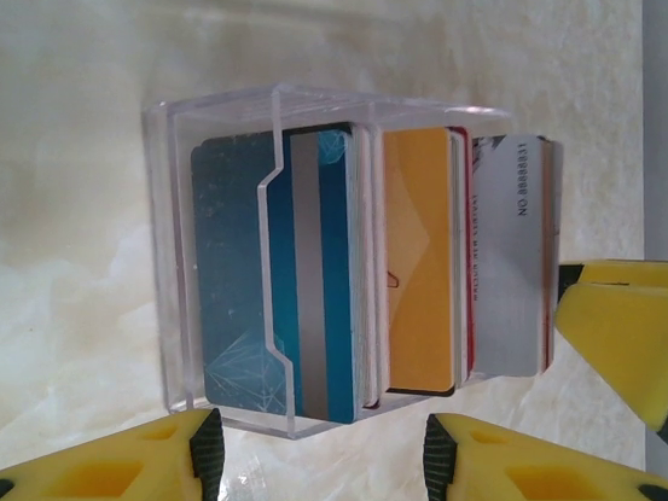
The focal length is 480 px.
### Quick one: depth of the cards seen at column 419, row 257? Use millimetres.
152 mm

### Looking at this photo, what's the depth of pixel column 109, row 427? Use millimetres.
145 mm

### How far does the camera sit from pixel column 608, row 248? Use millimetres.
457 mm

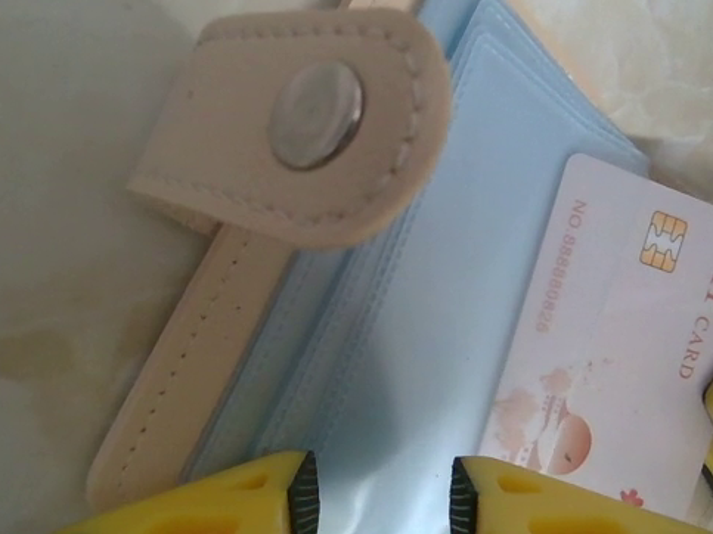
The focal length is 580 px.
### Quick one: depth of the wallet seen at column 388, row 310? Use millimetres.
95 mm

### Looking at this photo, what's the depth of the pale pink card seen at column 625, row 331? Use millimetres.
115 mm

### How far does the camera sit from pixel column 21, row 226? Use millimetres.
73 mm

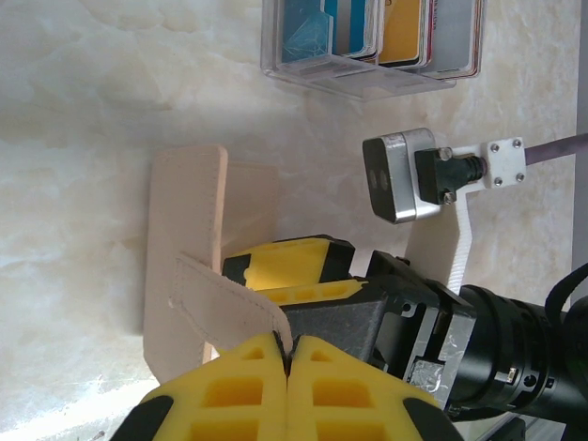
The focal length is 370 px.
### Quick one: depth of pixel column 201, row 320? Use millimetres.
126 mm

### Looking at this photo, what's the depth of the card holder seen at column 193, row 229? Use millimetres.
139 mm

### How far does the camera sit from pixel column 157, row 101? Use millimetres.
199 mm

